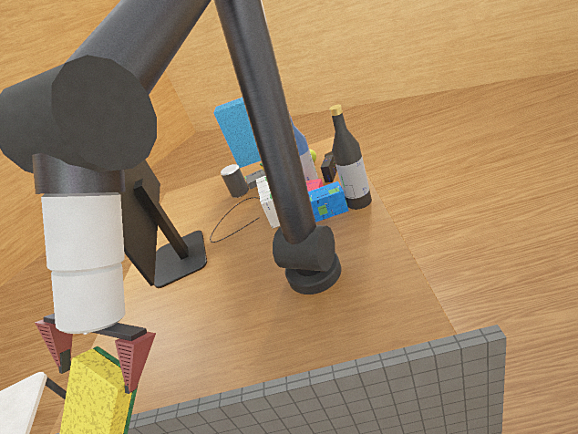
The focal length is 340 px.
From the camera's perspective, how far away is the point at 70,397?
0.369 m

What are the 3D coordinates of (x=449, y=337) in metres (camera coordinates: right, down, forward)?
(0.209, 0.157, 0.445)

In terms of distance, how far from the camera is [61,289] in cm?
33.2

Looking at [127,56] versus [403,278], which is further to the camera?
[403,278]

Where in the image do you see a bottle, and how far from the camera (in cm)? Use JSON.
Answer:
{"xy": [349, 163], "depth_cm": 92.5}

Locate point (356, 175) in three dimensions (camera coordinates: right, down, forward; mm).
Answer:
(185, -114, 946)

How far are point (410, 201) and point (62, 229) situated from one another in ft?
7.467

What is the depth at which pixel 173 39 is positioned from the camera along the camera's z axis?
414 mm

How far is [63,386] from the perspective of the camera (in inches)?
79.29

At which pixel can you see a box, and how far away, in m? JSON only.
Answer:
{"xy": [328, 169], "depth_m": 1.153}

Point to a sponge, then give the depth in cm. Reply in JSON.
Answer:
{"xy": [97, 397], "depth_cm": 35.1}

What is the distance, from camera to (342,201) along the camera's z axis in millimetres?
998

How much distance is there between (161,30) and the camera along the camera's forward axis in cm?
39.5

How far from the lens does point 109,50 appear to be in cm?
34.9

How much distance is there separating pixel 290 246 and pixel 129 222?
0.382 meters

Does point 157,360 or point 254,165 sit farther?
point 254,165

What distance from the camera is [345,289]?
0.783 m

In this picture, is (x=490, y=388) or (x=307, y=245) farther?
(x=307, y=245)

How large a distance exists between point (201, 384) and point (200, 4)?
2.224 ft

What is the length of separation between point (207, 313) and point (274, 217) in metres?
0.346
